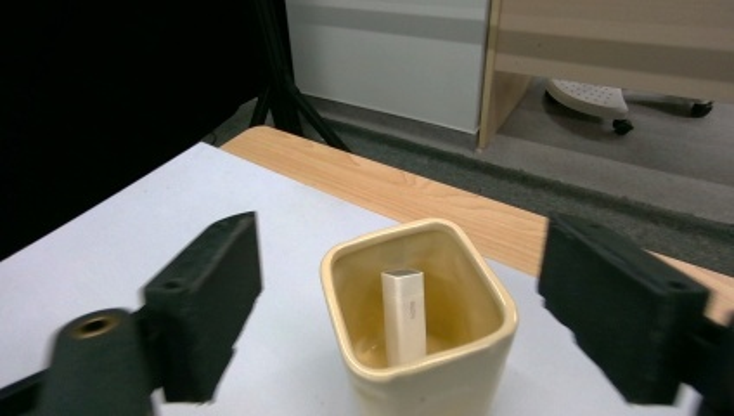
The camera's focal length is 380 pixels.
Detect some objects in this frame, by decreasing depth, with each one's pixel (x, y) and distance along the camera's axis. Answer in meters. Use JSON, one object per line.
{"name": "white office chair base", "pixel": [598, 101], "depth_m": 1.462}
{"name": "black tripod stand", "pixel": [281, 97], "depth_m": 1.453}
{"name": "cream square cup", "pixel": [471, 316], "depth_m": 0.217}
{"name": "white rectangular stick", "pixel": [402, 288], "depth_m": 0.196}

